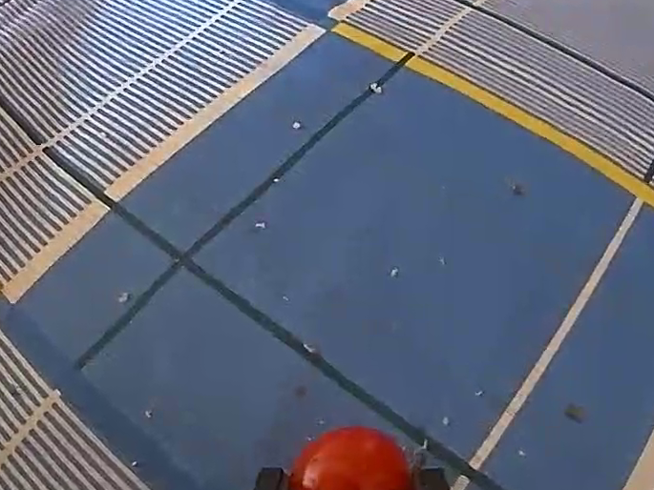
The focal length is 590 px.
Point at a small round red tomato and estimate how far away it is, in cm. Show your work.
Pixel: (348, 482)
Endpoints: (289, 487), (412, 487)
Size in the image = 412 - 289 = 123 px
Real size: about 2.5 cm
Distance from the camera = focal length * real size / size in the image = 590 * 2.5 / 123 = 12.0 cm
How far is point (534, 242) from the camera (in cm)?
16.5
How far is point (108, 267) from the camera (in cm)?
16.1
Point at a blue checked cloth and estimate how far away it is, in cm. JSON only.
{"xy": [301, 134], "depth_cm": 18.3}
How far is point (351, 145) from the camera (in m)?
0.181
